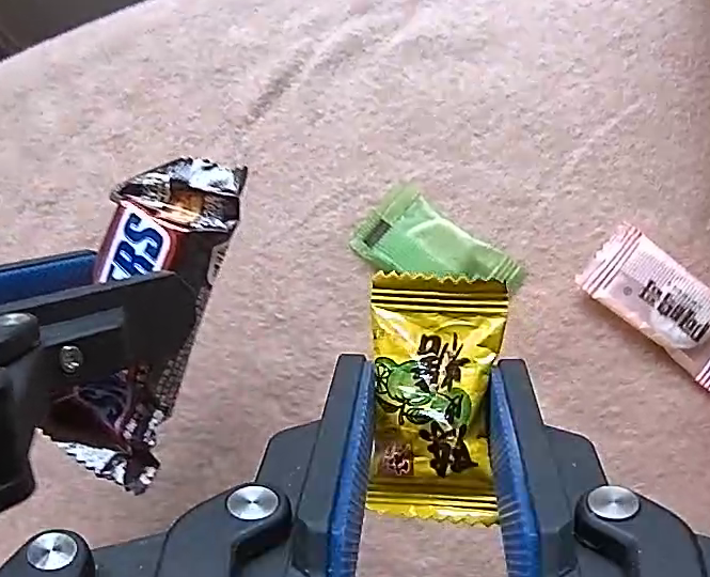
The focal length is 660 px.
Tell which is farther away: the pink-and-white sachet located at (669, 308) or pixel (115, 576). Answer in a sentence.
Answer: My answer is the pink-and-white sachet located at (669, 308).
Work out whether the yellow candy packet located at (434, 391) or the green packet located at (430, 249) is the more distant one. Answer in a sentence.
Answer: The green packet is further.
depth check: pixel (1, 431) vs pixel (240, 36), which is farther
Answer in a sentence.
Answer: Pixel (240, 36) is farther.
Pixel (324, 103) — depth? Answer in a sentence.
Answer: Pixel (324, 103) sits about 8.2 inches away.
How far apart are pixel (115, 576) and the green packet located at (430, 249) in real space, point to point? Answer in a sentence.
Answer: I'd say 4.9 inches.
